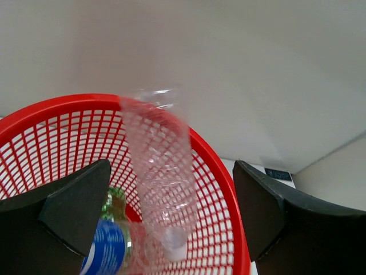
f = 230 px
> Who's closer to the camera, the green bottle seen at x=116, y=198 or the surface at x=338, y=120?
green bottle seen at x=116, y=198
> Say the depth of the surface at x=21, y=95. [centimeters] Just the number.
38.3
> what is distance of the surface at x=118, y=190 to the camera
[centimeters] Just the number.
35.2
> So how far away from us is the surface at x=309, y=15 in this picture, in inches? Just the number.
12.1
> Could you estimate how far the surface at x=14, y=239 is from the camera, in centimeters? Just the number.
6.7
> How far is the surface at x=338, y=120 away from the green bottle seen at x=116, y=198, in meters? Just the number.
0.503
